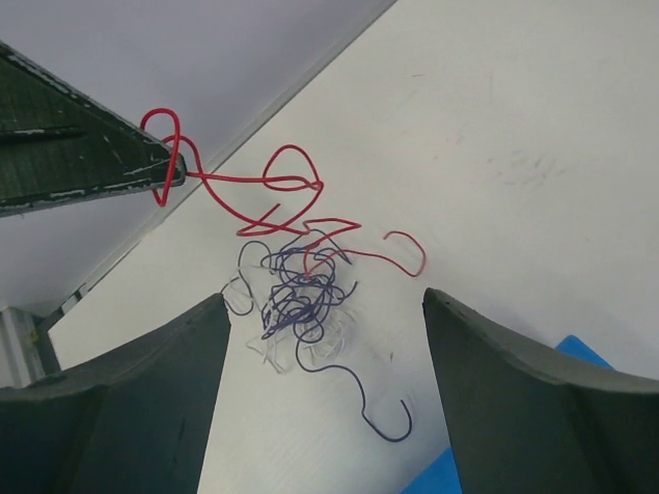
Tell me the distance from the viewpoint to the spot at pixel (641, 136). Reply in plain English.
Answer:
Close to 32.2 cm.
Depth of the spot at pixel (238, 91) from the viewer? Reply in plain English.
Answer:
Close to 51.4 cm.
Please report the distance between the lens and the spot at pixel (121, 379). Reply in plain English.
Answer:
The camera is 7.4 cm from the spot at pixel (121, 379).
